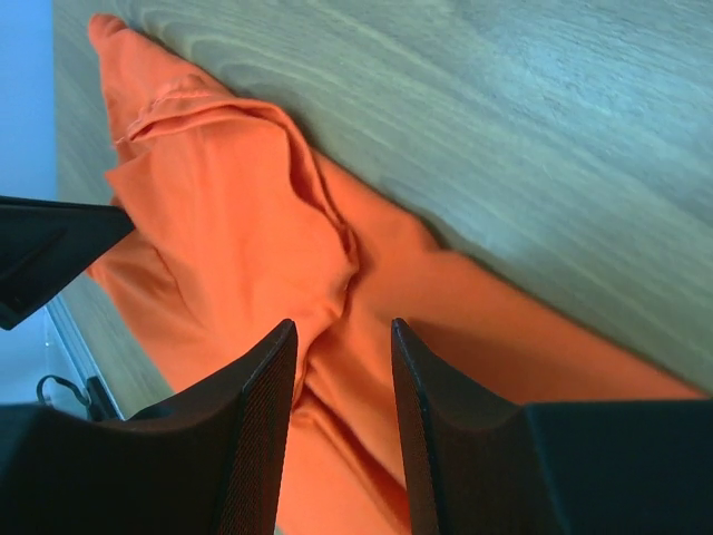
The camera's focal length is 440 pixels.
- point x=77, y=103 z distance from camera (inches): 15.1
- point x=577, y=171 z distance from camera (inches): 4.6
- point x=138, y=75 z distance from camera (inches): 10.0
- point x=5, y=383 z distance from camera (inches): 26.4
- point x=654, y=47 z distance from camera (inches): 4.0
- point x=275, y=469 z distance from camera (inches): 4.3
